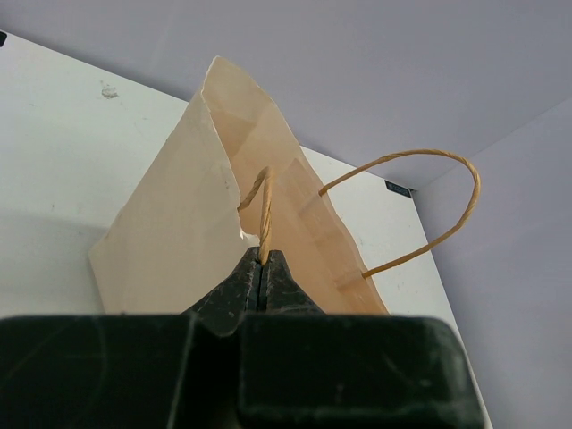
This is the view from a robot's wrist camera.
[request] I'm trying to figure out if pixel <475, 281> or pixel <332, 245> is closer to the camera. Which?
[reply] pixel <332, 245>
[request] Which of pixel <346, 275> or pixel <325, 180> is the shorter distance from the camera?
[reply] pixel <346, 275>
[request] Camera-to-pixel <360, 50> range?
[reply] 25.2 inches
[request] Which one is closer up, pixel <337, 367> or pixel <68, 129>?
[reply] pixel <337, 367>
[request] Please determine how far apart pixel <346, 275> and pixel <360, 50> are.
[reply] 20.2 inches
